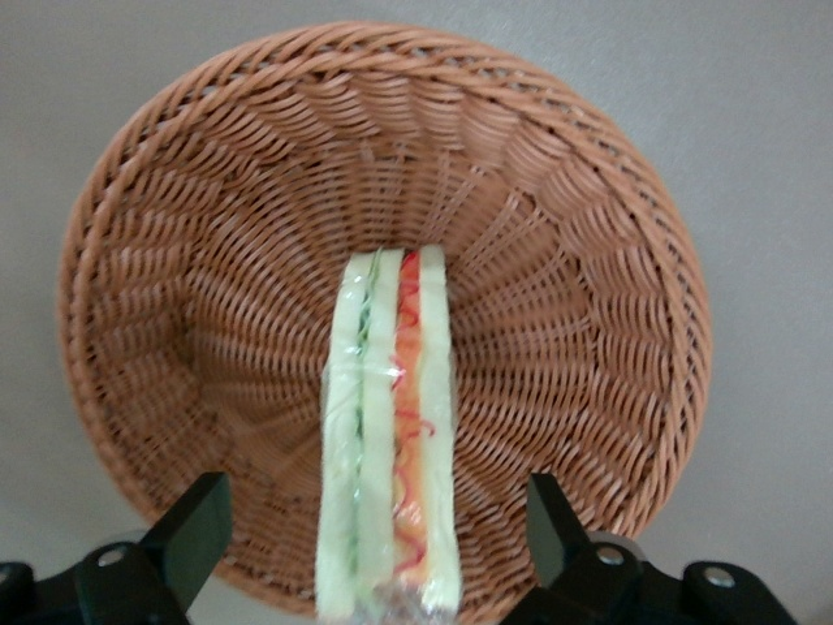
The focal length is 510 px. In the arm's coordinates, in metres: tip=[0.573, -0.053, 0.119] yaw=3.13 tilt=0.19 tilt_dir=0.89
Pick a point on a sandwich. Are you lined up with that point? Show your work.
Sandwich: at (388, 431)
Spot straight below the gripper: (393, 443)
Gap right in the image ≈ -0.002 m
Gap up in the image ≈ 0.003 m
Image right, in the arm's axes = (cos(yaw), sin(yaw)) = (cos(3.13), sin(3.13)) = (-1.000, 0.012)
Image up, in the arm's axes = (-sin(yaw), cos(yaw)) = (-0.012, -1.000)
Move = gap right × image right + gap up × image up = -0.002 × (-1.000, 0.012) + 0.003 × (-0.012, -1.000) = (0.002, -0.003) m
New position = tip + move = (0.573, -0.053) + (0.002, -0.003) = (0.575, -0.056) m
Distance to move = √(0.002² + (-0.003)²) = 0.004 m
Lined up (within 0.02 m)? 0.004 < 0.02, so yes
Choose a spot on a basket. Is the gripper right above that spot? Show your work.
Basket: at (573, 261)
Spot straight below the gripper: (393, 443)
Gap right in the image ≈ 0.074 m
Gap up in the image ≈ 0.053 m
Image right, in the arm's axes = (cos(yaw), sin(yaw)) = (cos(3.13), sin(3.13)) = (-1.000, 0.012)
Image up, in the arm's axes = (-sin(yaw), cos(yaw)) = (-0.012, -1.000)
Move = gap right × image right + gap up × image up = 0.074 × (-1.000, 0.012) + 0.053 × (-0.012, -1.000) = (-0.075, -0.052) m
New position = tip + move = (0.573, -0.053) + (-0.075, -0.052) = (0.498, -0.105) m
Distance to move = √((-0.075)² + (-0.052)²) = 0.091 m
Lined up (within 0.02 m)? 0.091 ≥ 0.02, so no
